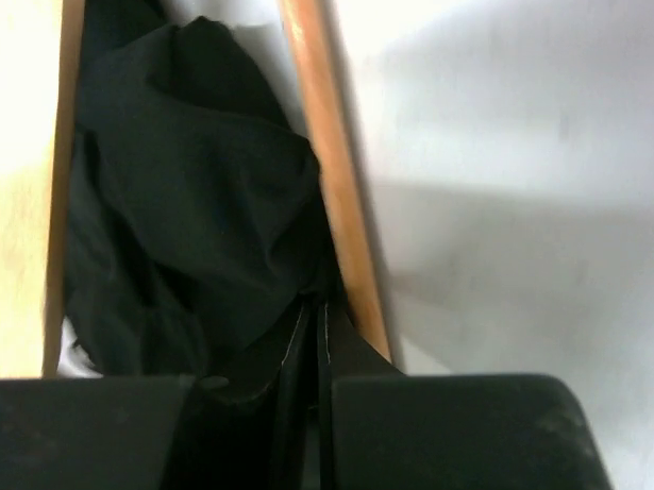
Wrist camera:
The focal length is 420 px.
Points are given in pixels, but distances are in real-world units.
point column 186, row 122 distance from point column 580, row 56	10.4 cm
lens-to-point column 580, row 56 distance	7.3 cm
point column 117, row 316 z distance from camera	18.7 cm
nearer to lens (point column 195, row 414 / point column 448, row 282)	point column 195, row 414
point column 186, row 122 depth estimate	12.9 cm
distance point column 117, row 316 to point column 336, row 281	11.2 cm
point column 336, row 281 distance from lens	13.3 cm
